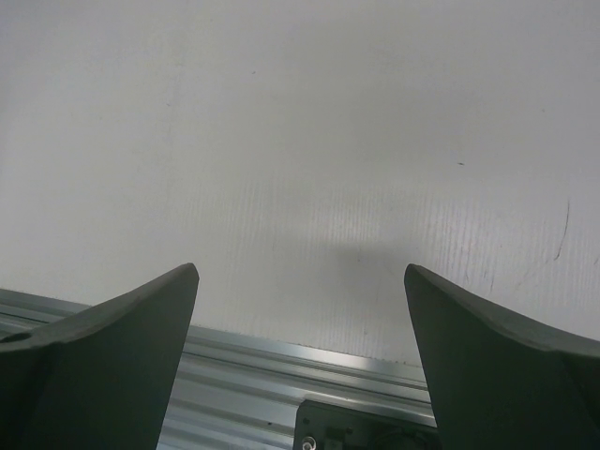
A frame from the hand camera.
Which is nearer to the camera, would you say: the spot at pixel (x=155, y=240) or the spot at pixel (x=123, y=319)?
the spot at pixel (x=123, y=319)
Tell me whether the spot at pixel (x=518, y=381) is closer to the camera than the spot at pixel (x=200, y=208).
yes
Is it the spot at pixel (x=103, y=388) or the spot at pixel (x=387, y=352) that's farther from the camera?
the spot at pixel (x=387, y=352)
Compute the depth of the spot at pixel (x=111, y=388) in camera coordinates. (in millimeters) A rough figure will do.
84 millimeters
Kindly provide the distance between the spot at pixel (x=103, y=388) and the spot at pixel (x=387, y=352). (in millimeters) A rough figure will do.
285 millimeters
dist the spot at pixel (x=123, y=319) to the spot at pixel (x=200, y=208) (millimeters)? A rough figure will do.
291 millimeters
